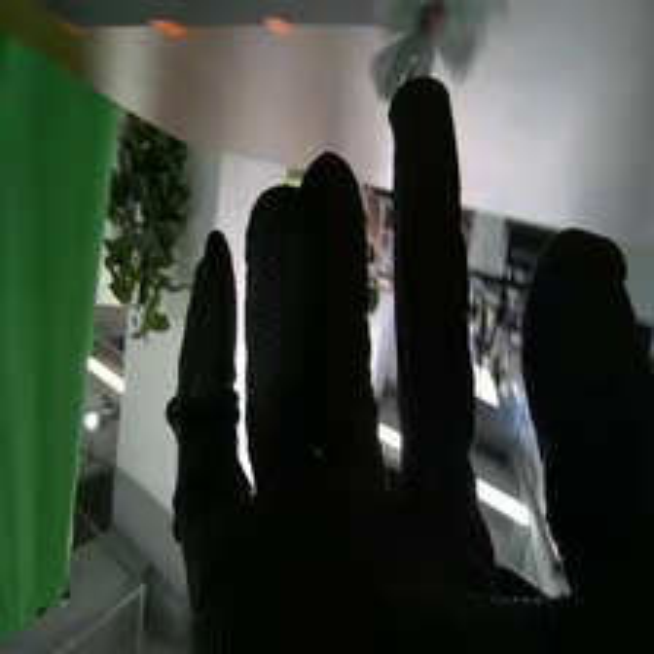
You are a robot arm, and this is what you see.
Question: What's the camera's distance to the spot at pixel 132,185, in m? Tell me briefly.
Answer: 2.381 m or so.

Question: What's the camera's distance to the spot at pixel 62,243, in m? Tell me briefly.
Answer: 1.096 m or so.

Question: What's the camera's distance to the spot at pixel 59,354, in m? Tell me briefly.
Answer: 1.103 m or so.

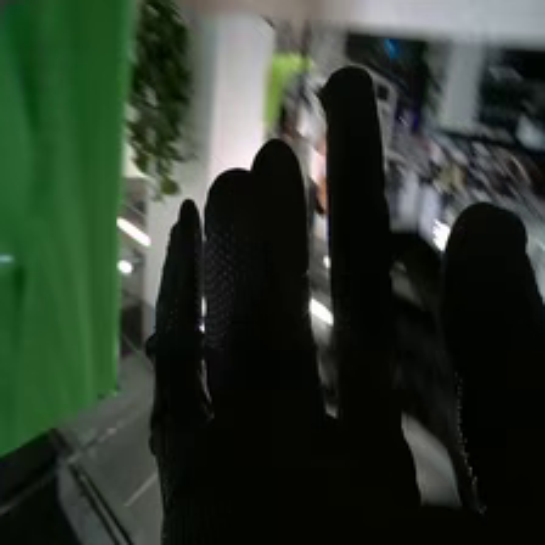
Question: What's the camera's distance to the green cloth @ 54,232, in m? Tell me briefly.
Answer: 1.078 m or so.

Question: What's the camera's distance to the spot at pixel 76,59, in m? Tell me briefly.
Answer: 1.068 m or so.

Question: What's the camera's distance to the spot at pixel 149,76, in m? Tell me briefly.
Answer: 2.448 m or so.

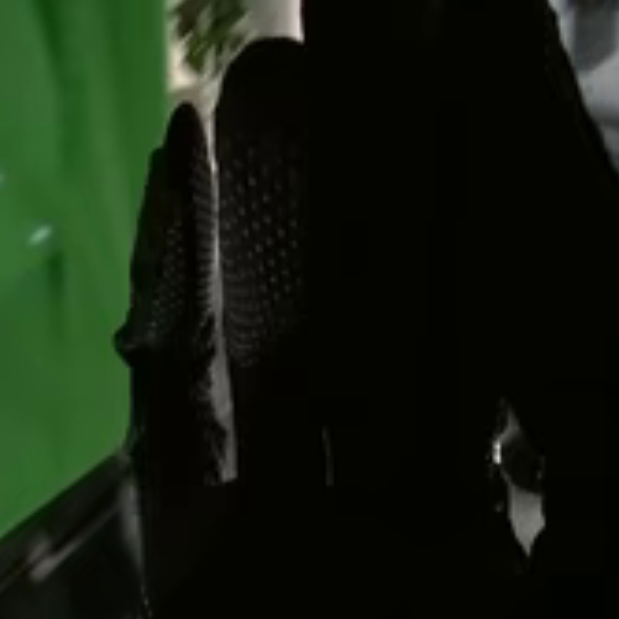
Question: What's the camera's distance to the spot at pixel 124,276, in m? Tell me briefly.
Answer: 1.298 m or so.

Question: What's the camera's distance to the spot at pixel 142,46, in m? Tell me briefly.
Answer: 1.227 m or so.

Question: What's the camera's distance to the green cloth @ 5,328, in m? Tell me briefly.
Answer: 1.116 m or so.

